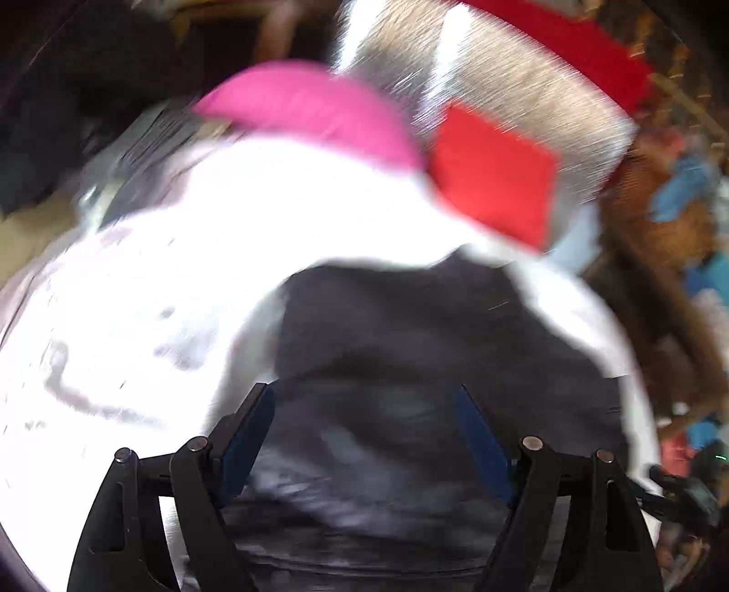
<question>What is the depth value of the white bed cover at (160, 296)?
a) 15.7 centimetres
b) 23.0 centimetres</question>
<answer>b</answer>
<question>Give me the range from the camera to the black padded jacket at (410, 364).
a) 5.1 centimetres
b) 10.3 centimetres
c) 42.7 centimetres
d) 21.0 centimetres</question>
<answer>d</answer>
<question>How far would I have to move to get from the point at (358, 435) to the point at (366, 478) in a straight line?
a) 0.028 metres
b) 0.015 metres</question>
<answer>a</answer>
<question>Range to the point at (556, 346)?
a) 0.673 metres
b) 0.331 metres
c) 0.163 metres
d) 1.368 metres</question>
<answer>b</answer>
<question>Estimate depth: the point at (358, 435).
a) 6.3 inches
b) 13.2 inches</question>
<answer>a</answer>
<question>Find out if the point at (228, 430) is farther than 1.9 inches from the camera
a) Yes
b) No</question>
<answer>a</answer>
